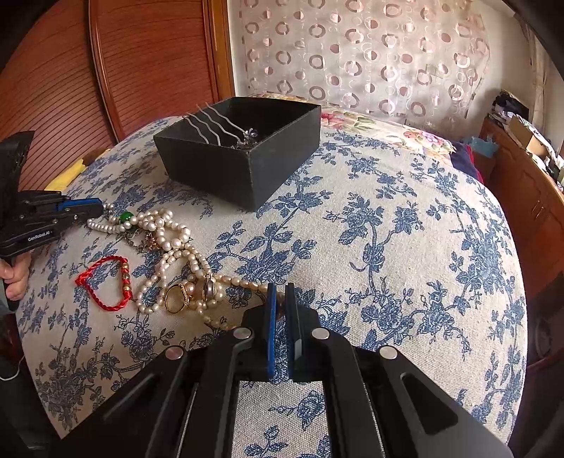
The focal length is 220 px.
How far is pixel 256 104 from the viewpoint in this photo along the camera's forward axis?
9.01 inches

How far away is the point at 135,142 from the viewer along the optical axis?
0.322 m

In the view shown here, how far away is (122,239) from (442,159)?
120.1cm

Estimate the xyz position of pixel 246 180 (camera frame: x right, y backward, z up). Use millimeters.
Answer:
(-25, -151, 41)

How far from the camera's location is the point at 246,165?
5.51 inches

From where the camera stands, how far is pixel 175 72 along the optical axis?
0.777m

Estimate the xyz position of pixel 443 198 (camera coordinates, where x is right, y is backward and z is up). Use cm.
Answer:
(17.7, -18.5, 4.3)

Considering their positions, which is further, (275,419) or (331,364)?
(275,419)

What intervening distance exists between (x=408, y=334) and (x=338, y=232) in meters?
0.090

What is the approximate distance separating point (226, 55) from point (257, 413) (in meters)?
2.449

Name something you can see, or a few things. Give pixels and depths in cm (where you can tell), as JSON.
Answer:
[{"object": "black box", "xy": [219, 172], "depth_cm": 16.2}, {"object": "thinner pearl strand", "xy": [243, 284]}]

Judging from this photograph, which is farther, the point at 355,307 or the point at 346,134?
the point at 346,134

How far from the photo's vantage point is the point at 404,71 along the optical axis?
1182 millimetres

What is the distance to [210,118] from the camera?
0.742ft

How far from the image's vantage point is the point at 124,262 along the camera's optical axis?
0.143 m

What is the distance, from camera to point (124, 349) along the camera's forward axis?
4.05 inches

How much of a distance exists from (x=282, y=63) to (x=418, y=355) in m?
2.264

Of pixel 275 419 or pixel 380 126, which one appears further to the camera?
pixel 380 126
